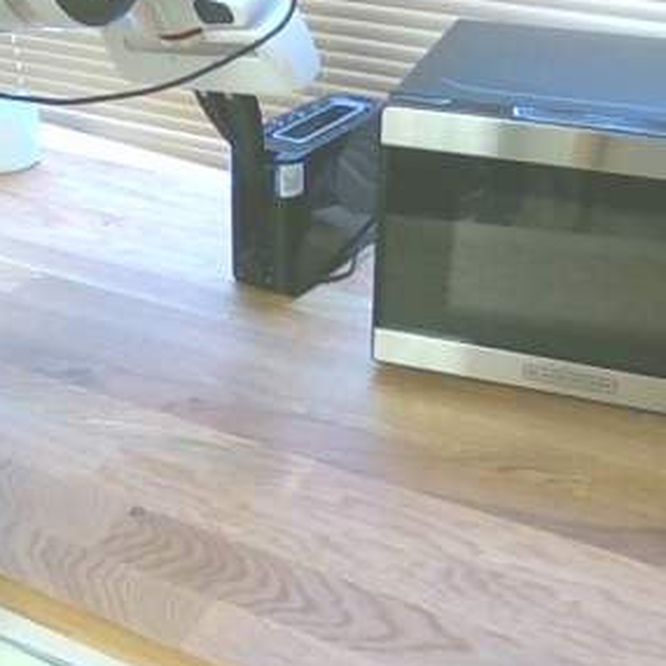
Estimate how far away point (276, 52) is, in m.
0.702
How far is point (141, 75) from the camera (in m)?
0.812
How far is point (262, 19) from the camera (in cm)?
69.1
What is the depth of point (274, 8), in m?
0.698
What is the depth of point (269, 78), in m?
0.738
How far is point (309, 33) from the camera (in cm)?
72.1
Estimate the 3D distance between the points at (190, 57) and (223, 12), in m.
0.090
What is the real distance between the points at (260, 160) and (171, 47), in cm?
13.2
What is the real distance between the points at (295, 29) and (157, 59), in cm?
14.2
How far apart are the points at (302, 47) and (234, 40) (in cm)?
5.5
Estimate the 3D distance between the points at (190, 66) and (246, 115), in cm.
6.4
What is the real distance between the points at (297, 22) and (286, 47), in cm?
2.5
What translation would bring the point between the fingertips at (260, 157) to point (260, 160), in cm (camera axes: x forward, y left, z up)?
-1.6, -0.1, -0.5
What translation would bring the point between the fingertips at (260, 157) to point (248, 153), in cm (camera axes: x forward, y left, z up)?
-1.7, 0.9, 0.2
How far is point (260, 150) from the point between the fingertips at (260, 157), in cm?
2.1
